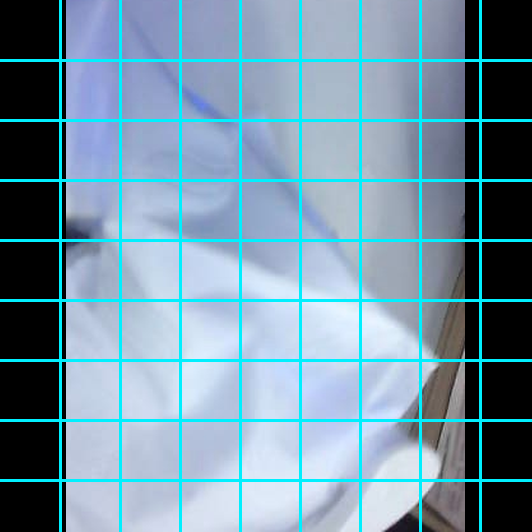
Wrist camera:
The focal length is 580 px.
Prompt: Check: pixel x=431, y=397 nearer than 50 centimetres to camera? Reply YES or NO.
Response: YES.

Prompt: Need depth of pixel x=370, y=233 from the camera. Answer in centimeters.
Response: About 30 centimetres.

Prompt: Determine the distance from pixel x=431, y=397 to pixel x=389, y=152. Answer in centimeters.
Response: The distance is about 16 centimetres.

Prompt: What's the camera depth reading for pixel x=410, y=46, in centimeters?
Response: I'd estimate 27 centimetres.

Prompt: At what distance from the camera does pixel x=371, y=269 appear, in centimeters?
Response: It's about 31 centimetres away.

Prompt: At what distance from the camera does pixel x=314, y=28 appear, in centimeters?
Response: The depth is 24 centimetres.

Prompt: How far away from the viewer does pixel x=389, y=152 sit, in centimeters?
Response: 28 centimetres.

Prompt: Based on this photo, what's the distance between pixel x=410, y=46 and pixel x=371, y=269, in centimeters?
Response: Close to 11 centimetres.

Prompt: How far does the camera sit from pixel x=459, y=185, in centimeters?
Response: Maybe 31 centimetres.

